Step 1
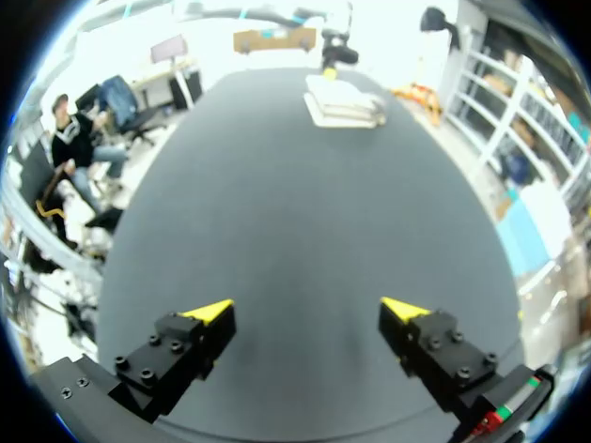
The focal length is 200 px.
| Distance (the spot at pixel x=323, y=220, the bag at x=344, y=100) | 29.0 centimeters |
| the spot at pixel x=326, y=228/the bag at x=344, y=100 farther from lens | the bag at x=344, y=100 |
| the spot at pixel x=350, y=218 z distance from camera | 25.0 centimeters |
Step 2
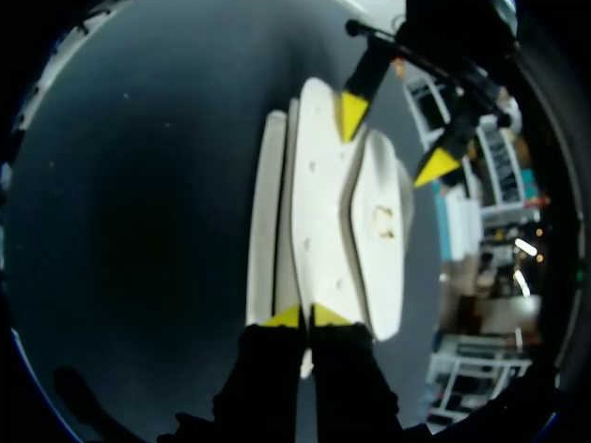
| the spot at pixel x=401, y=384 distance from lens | 24.6 centimeters |
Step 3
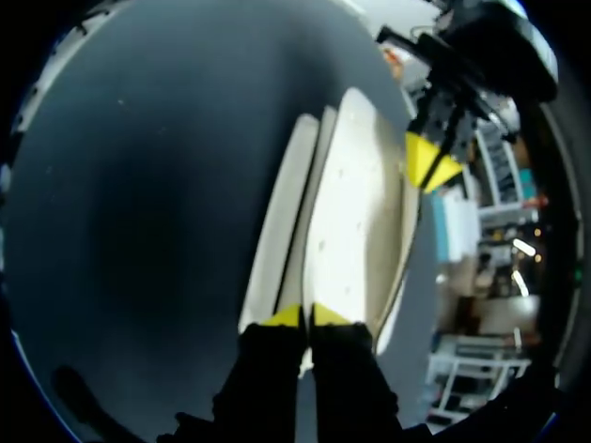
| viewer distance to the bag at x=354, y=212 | 14.5 centimeters |
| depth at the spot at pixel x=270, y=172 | 16.1 centimeters |
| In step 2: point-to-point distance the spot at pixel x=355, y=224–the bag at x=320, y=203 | 3.1 centimeters |
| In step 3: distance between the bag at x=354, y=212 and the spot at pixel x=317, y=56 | 26.5 centimeters |
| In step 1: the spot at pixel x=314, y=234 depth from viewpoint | 23.7 centimeters |
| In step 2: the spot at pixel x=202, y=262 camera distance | 11.9 centimeters |
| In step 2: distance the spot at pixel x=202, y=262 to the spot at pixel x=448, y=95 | 418.2 centimeters |
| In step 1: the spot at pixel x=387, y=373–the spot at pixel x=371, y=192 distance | 24.1 centimeters |
